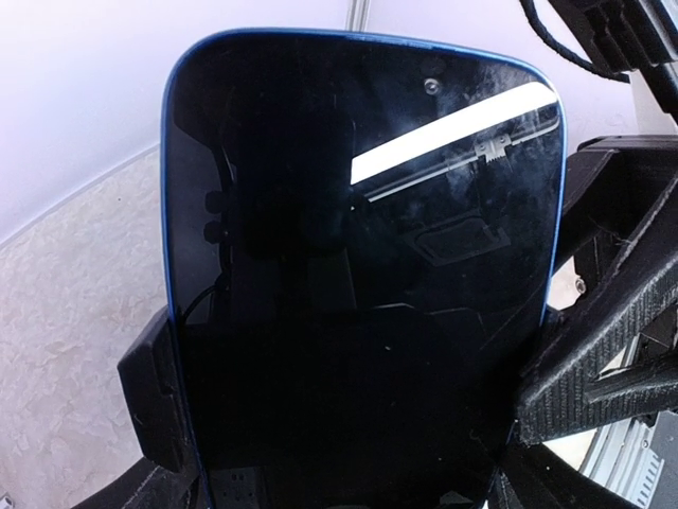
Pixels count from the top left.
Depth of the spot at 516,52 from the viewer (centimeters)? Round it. 50
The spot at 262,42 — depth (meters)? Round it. 0.05
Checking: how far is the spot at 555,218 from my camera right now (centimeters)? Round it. 6
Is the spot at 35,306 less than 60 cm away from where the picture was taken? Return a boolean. true
